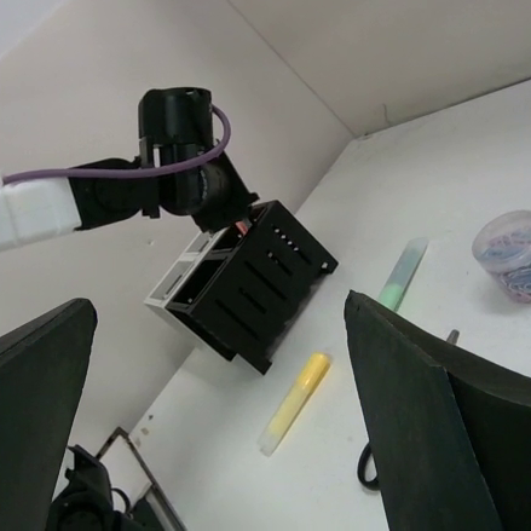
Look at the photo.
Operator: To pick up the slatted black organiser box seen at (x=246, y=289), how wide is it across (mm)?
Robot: 149 mm
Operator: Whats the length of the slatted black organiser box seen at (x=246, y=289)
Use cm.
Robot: 21.5 cm
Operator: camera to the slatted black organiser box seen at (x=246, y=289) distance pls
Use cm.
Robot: 59.6 cm
